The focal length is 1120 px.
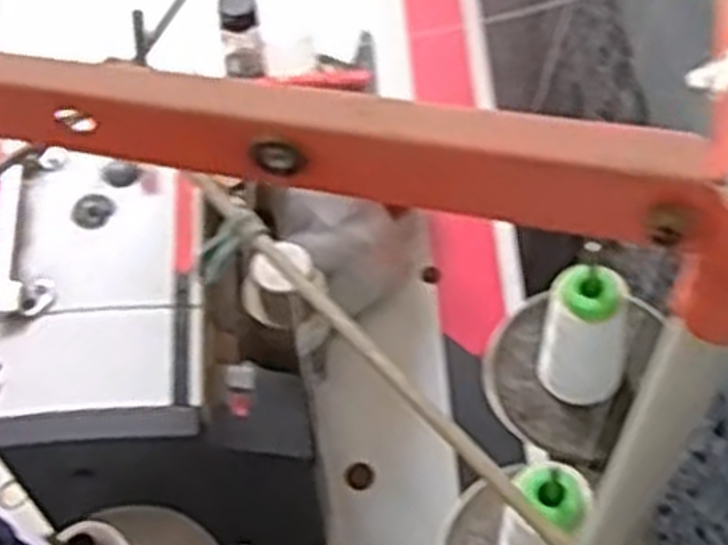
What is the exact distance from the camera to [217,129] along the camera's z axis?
0.748ft

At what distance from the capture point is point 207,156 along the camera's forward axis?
9.16 inches

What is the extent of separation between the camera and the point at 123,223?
75.5cm

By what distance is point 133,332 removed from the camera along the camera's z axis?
2.330 ft

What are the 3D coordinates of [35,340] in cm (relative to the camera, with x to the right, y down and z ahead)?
(-21.4, 4.4, 71.4)

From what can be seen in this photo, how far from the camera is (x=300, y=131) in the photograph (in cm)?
22.4

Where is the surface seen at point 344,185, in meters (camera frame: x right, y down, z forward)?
(-0.004, -0.018, 0.232)

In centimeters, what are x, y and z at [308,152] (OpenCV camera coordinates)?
(-1.2, -2.4, 22.7)

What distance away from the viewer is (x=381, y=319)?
0.993 meters

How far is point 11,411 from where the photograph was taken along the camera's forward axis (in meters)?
0.683

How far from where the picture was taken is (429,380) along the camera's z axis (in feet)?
3.226

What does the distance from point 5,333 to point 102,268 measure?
0.251 feet

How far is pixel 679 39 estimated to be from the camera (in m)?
0.871
